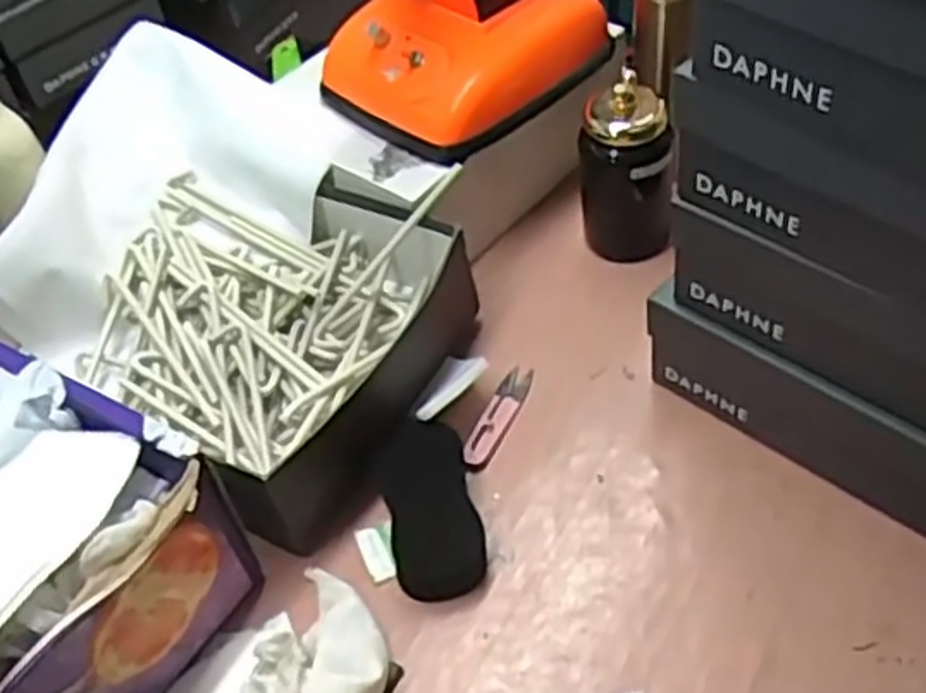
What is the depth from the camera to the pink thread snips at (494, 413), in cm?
79.8
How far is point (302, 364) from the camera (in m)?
0.743
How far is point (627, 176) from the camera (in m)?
0.831
